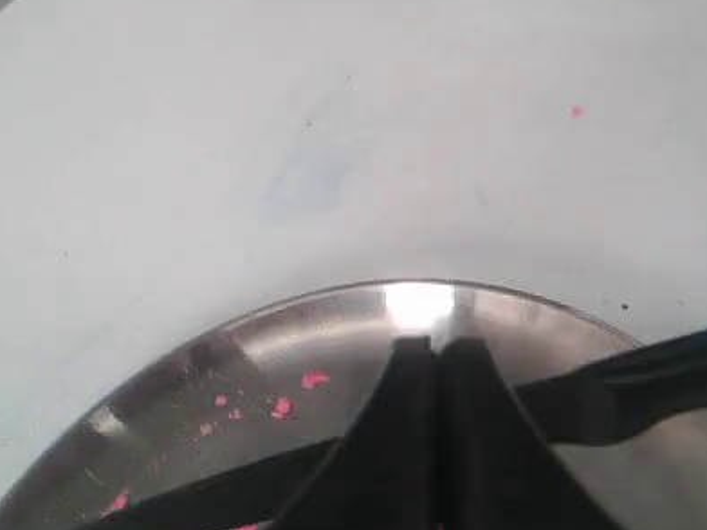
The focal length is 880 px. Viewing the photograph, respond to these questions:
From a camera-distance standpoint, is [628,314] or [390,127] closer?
[628,314]

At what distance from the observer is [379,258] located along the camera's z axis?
376 mm

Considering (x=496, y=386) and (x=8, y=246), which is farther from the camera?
(x=8, y=246)

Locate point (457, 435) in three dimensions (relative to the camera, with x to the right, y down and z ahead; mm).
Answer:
(11, 17, 92)

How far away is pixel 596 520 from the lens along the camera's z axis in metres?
0.076

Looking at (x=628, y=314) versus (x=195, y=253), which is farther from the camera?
(x=195, y=253)

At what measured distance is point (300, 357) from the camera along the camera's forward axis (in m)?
0.342

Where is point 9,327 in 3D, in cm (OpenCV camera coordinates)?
(-14.4, 2.5, 39.8)

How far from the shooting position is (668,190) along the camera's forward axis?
36.8 cm

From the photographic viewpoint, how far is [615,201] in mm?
370

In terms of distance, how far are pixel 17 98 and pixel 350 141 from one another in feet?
0.694

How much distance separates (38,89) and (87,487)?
278 millimetres

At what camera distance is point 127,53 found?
529mm

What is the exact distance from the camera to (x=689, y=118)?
395 millimetres

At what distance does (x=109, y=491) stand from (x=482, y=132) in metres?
0.220

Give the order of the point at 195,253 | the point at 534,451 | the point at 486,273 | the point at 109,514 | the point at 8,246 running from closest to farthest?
the point at 534,451 → the point at 109,514 → the point at 486,273 → the point at 195,253 → the point at 8,246

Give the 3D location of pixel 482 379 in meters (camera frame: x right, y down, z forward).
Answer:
(0.015, 0.013, 0.102)

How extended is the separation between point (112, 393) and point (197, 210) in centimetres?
11.1

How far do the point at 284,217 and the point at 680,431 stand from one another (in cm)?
19.7

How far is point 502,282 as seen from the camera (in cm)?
35.2

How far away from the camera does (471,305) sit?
12.99 inches

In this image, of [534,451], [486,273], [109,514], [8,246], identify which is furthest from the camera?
[8,246]

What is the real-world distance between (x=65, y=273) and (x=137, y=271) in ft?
0.113
